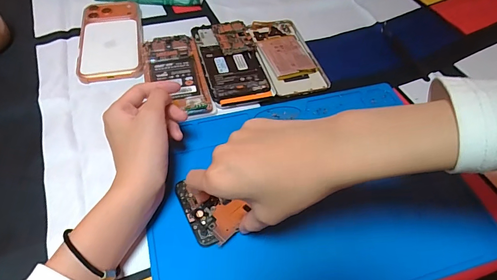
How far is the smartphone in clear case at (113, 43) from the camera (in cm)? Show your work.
Edges: (109, 3), (109, 80)
Physical span across the view ≈ 10.7 cm
Apparent span = 80 − 3 = 77 px
Focal length ≈ 330 px
Distance from the camera = focal length × physical span / apparent span = 330 × 10.7 / 77 = 45.9 cm
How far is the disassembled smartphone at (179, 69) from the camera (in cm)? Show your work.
Edges: (166, 36), (189, 115)
Physical span across the view ≈ 10.3 cm
Apparent span = √((189 − 166)² + (115 − 36)²) = 82 px
Distance from the camera = focal length × physical span / apparent span = 330 × 10.3 / 82 = 41.5 cm
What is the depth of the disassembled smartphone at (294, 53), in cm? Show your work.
Edges: (273, 21), (305, 93)
Physical span across the view ≈ 11.0 cm
Apparent span = √((305 − 273)² + (93 − 21)²) = 79 px
Distance from the camera = focal length × physical span / apparent span = 330 × 11.0 / 79 = 45.9 cm
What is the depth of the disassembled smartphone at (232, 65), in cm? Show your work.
Edges: (219, 23), (244, 102)
Physical span across the view ≈ 11.0 cm
Apparent span = √((244 − 219)² + (102 − 23)²) = 83 px
Distance from the camera = focal length × physical span / apparent span = 330 × 11.0 / 83 = 43.7 cm
